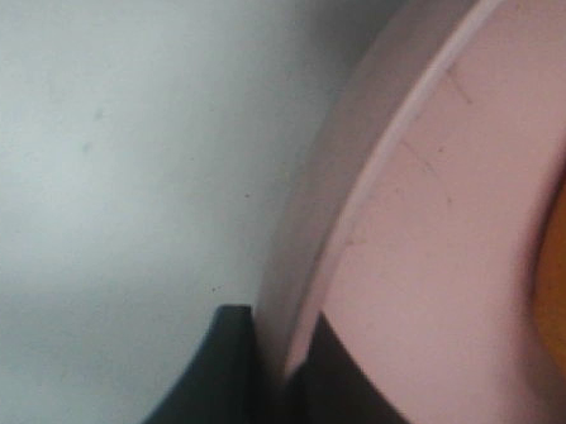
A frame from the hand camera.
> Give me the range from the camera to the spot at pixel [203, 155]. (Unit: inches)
Roughly 8.1 inches
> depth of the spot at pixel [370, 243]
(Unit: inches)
Roughly 4.5 inches
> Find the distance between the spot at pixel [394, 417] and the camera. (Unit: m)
Roughly 0.081 meters
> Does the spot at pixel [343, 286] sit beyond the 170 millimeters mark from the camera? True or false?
False
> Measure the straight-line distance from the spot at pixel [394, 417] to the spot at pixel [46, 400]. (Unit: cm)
Roughly 15.3 centimeters
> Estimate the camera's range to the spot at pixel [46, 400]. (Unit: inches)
Roughly 7.9 inches
